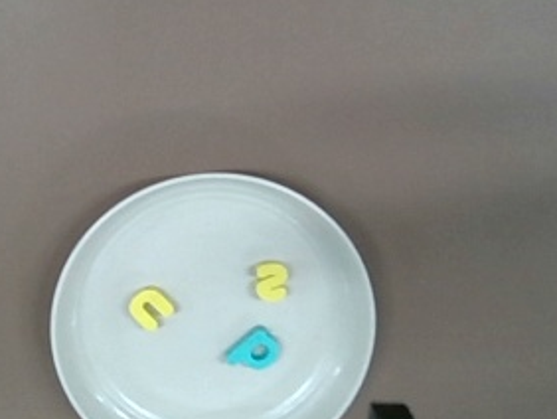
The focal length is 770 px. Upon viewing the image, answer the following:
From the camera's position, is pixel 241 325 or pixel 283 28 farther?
pixel 241 325

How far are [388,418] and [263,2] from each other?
1.131 feet

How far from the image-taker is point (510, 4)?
468 mm

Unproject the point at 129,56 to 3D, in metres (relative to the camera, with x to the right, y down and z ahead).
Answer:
(-0.089, -0.092, 0.446)

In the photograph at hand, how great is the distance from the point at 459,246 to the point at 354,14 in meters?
0.162

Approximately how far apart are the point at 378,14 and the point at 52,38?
0.642 feet

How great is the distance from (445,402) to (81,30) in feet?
1.107

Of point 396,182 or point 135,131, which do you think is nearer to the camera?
point 135,131

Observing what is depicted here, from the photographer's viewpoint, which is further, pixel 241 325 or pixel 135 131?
pixel 241 325

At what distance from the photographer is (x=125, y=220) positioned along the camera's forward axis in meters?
0.460

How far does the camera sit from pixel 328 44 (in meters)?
0.460

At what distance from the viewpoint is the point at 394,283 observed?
0.506 meters

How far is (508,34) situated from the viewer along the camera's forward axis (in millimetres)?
473

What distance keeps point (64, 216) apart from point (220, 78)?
0.129 metres

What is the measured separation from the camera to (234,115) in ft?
1.521

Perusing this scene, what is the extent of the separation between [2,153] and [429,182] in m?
0.265

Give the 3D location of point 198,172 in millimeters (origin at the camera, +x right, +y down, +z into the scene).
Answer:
(-50, -23, 470)

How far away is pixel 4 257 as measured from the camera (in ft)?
1.536

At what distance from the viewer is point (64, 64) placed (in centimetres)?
44.2

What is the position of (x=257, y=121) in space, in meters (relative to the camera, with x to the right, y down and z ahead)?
(-0.013, -0.054, 0.467)

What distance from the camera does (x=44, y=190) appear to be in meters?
0.460
